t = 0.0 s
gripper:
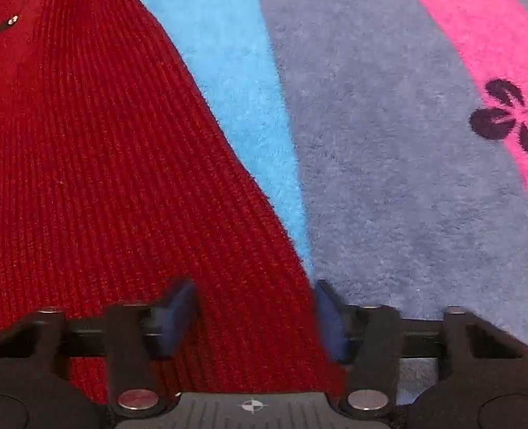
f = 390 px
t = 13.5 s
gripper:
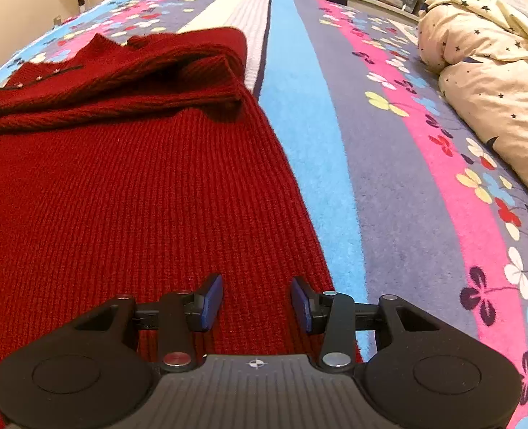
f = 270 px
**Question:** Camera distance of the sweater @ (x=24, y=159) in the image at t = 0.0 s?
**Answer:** 204 mm

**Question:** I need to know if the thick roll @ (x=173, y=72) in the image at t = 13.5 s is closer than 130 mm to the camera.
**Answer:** Nope

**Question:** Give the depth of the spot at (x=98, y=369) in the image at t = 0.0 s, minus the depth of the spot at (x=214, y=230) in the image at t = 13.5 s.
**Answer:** -52 mm

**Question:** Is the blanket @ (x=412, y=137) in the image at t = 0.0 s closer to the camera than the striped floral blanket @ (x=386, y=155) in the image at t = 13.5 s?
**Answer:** Yep

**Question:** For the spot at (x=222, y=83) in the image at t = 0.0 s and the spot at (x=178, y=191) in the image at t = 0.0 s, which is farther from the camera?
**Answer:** The spot at (x=222, y=83) in the image at t = 0.0 s

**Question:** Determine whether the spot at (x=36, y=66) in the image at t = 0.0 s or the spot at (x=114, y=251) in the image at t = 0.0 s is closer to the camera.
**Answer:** The spot at (x=114, y=251) in the image at t = 0.0 s

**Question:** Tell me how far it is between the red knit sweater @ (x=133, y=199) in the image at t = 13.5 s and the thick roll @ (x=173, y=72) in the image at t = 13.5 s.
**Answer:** 153 mm

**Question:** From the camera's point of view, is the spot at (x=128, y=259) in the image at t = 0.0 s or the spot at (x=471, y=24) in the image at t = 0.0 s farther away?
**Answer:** The spot at (x=471, y=24) in the image at t = 0.0 s

